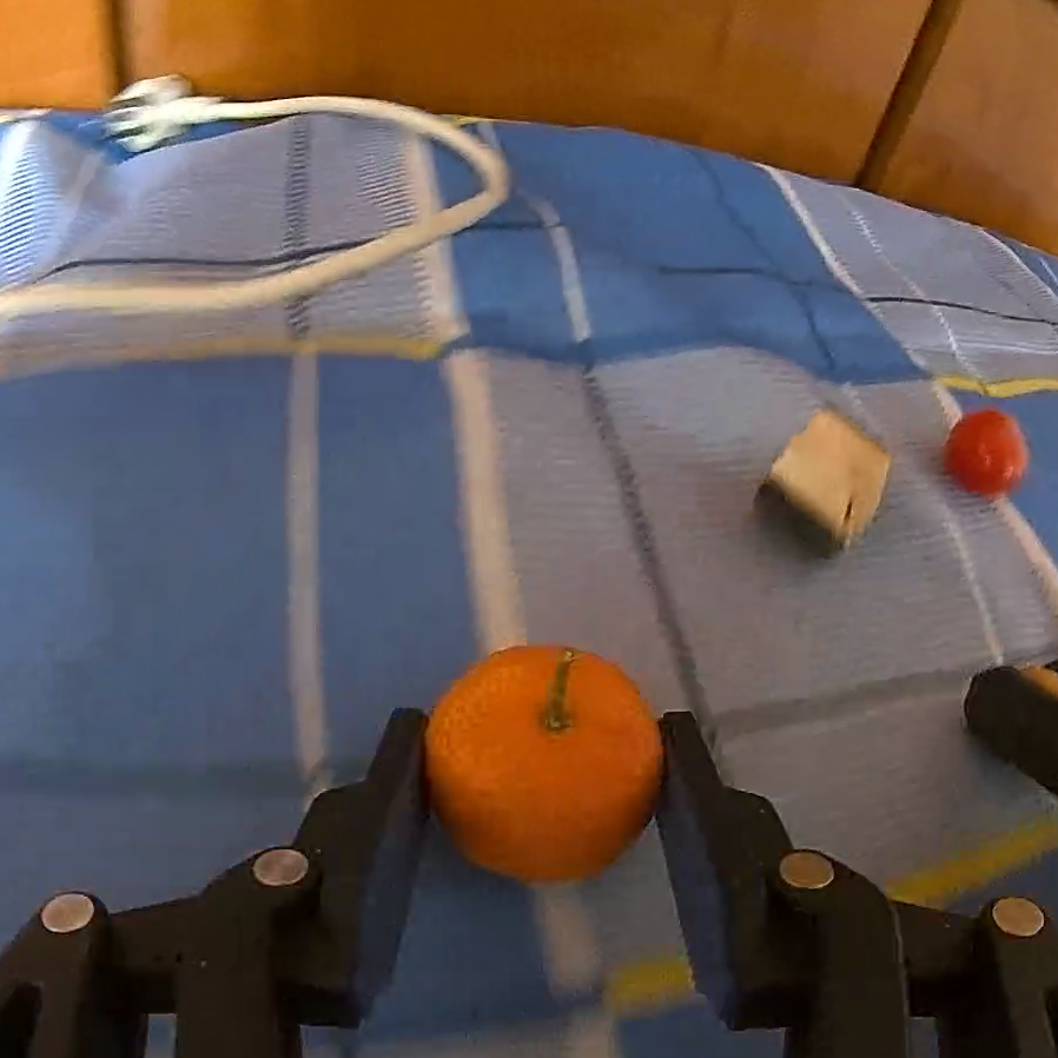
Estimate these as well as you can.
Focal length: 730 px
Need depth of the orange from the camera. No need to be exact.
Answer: About 9 centimeters.
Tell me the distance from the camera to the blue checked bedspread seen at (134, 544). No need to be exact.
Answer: About 13 centimeters.
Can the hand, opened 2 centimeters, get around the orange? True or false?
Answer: False.
